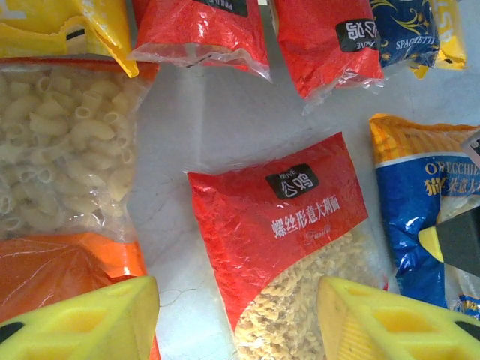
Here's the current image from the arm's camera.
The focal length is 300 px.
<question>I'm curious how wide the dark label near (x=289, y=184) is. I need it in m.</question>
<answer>Looks like 0.024 m.</answer>
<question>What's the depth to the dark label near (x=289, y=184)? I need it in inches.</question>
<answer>Maybe 9.3 in.</answer>
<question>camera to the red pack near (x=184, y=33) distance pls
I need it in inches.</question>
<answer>I'd say 5.9 in.</answer>
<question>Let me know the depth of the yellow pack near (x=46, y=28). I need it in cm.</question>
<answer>About 13.0 cm.</answer>
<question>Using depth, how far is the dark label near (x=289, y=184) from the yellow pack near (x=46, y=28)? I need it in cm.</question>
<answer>I get 18.1 cm.</answer>
